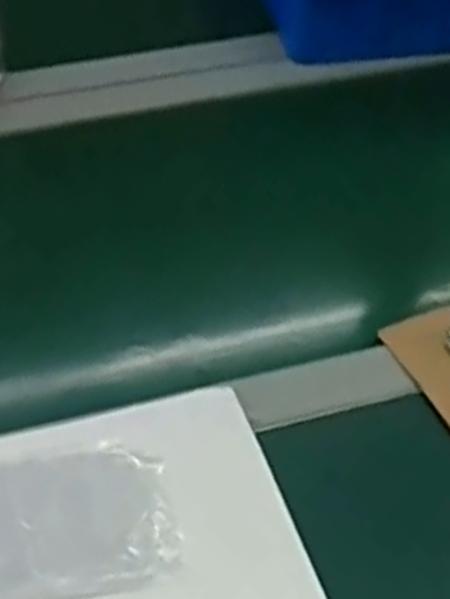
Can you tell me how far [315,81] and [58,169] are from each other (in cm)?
24.2

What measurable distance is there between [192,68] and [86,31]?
12.0 centimetres

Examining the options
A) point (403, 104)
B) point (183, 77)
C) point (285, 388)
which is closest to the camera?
point (285, 388)

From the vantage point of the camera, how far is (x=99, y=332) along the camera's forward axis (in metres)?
1.026

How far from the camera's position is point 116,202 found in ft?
2.898

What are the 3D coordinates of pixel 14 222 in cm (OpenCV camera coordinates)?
(-19.7, -7.1, 84.2)

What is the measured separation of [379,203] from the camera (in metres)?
0.974

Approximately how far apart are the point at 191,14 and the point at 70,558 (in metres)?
0.638

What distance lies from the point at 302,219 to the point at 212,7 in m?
0.235

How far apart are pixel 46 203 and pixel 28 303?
15.0cm

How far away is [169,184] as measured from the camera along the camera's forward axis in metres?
0.886

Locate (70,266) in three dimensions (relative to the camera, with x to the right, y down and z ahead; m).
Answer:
(-0.161, -0.034, 0.937)

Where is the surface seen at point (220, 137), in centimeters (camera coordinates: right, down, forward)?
(-0.6, -14.8, 85.4)

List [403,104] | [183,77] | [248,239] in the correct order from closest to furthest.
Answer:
[183,77] → [403,104] → [248,239]

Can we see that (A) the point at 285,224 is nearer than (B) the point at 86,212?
No

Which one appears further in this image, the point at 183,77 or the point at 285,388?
the point at 183,77

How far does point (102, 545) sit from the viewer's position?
47.8 cm

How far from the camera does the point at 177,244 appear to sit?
958mm

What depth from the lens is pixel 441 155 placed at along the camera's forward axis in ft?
3.108

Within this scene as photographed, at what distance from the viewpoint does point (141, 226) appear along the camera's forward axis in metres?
0.923

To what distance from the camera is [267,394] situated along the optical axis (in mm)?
574

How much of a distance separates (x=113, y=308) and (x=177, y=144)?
0.235 m

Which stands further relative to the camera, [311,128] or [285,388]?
[311,128]
